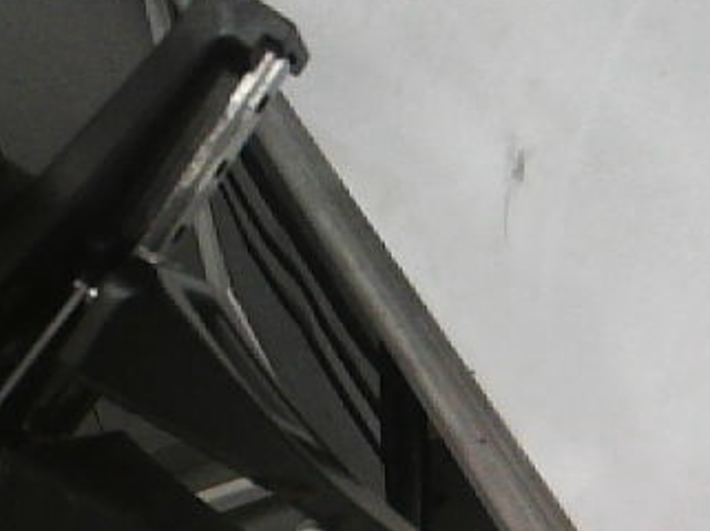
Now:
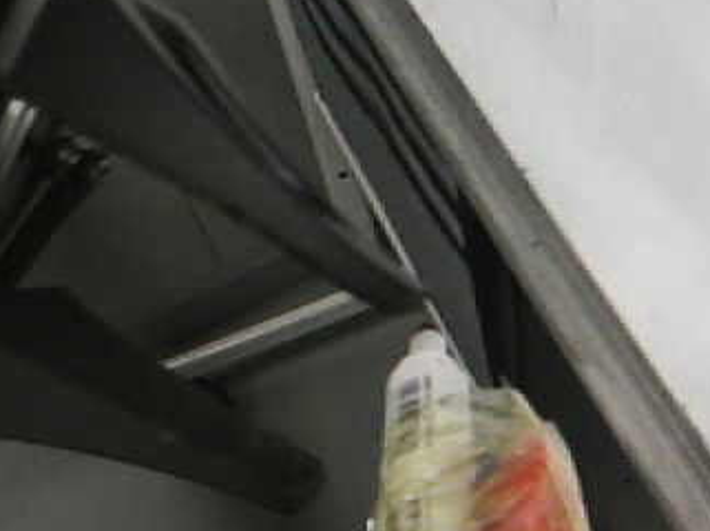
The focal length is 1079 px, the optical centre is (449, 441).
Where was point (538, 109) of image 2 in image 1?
[488, 318]
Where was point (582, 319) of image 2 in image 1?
[529, 514]
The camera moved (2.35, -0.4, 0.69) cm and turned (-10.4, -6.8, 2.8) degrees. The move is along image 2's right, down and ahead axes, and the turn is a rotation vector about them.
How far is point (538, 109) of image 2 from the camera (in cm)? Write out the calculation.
In image 1: (488, 318)
Lens distortion: small
Corrected for the turn = (488, 318) rotated by (10.4, 6.8, -2.8) degrees = (610, 105)
Shift in x = 610 − 538 = 72 px
Pixels from centre = 610 − 449 = 161 px
Depth = (focal length × move right − pixels from centre × move ahead) ÷ shift = (1079 × 2.35 − 161 × 0.69) ÷ 72 = (2535.65 − 111.09) ÷ 72 = 2424.56 ÷ 72 = 33.7 cm
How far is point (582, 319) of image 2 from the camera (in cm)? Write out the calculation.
In image 1: (529, 514)
Lens distortion: small
Corrected for the turn = (529, 514) rotated by (10.4, 6.8, -2.8) degrees = (659, 310)
Shift in x = 659 − 582 = 77 px
Pixels from centre = 659 − 449 = 210 px
Depth = (focal length × move right − pixels from centre × move ahead) ÷ shift = (1079 × 2.35 − 210 × 0.69) ÷ 77 = (2535.65 − 144.9) ÷ 77 = 2390.75 ÷ 77 = 31.0 cm
